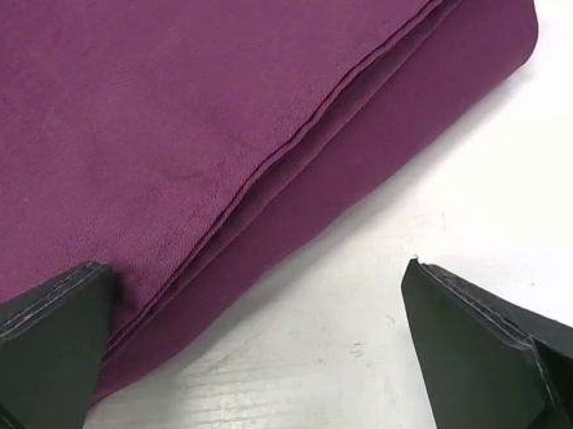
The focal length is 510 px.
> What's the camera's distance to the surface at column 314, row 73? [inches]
7.0 inches
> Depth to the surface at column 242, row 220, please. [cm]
16.2 centimeters
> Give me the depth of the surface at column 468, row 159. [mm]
233 millimeters
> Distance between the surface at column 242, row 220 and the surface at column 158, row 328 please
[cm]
4.4 centimeters
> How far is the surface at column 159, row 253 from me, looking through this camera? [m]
0.149 meters
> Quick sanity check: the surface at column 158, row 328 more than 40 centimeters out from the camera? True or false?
False
